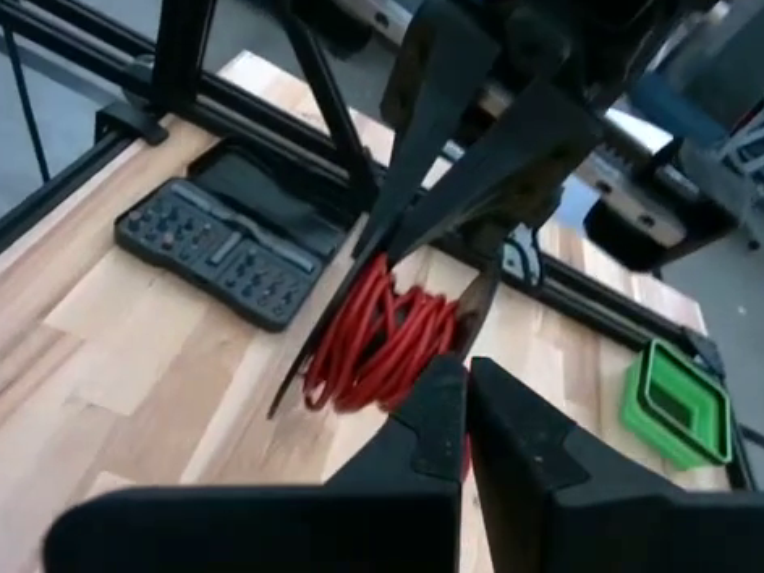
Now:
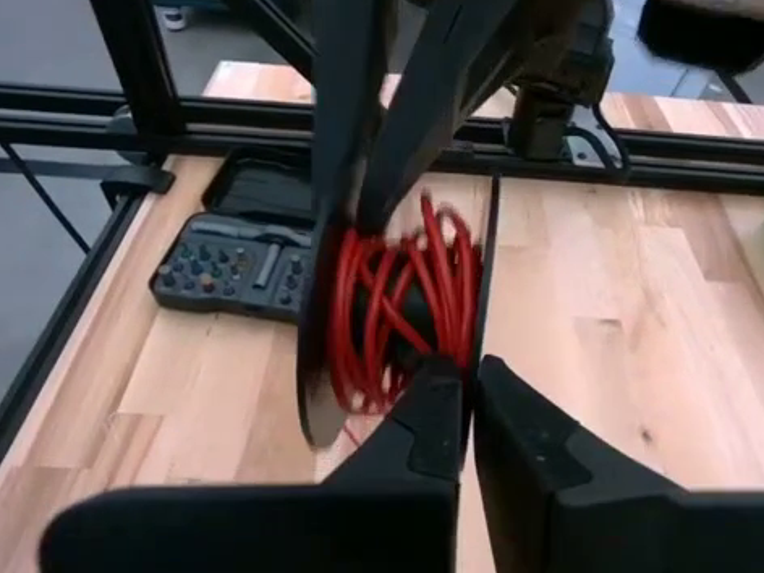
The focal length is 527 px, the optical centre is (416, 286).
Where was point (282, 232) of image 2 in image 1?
[249, 225]
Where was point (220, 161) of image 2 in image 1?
[215, 139]
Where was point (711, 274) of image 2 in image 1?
[570, 395]
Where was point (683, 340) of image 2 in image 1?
hidden
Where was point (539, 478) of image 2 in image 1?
on the gripper
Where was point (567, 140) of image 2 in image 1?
[504, 245]
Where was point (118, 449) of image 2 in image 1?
[33, 354]
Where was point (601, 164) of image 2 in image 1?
[522, 275]
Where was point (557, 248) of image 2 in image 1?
hidden
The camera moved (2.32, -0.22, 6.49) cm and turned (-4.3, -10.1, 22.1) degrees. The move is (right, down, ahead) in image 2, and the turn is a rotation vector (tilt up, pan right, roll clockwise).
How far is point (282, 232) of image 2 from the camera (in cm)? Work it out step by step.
Same point in image 1: (249, 225)
Lens distortion: small
Corrected for the turn = (249, 225) rotated by (4.3, 10.1, -22.1) degrees = (326, 237)
Shift in x = 326 - 282 = 44 px
Pixels from centre = 326 - 416 = -90 px
Depth = (focal length * move right - pixels from centre * move ahead) / shift = (527 * 2.32 - (-90) * 6.49) / 44 = (1222.64 - (-584.1)) / 44 = 1806.74 / 44 = 41.1 cm
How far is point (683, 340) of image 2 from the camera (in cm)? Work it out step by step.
Same point in image 1: hidden, so can't triangulate
Estimated depth: about 40.4 cm
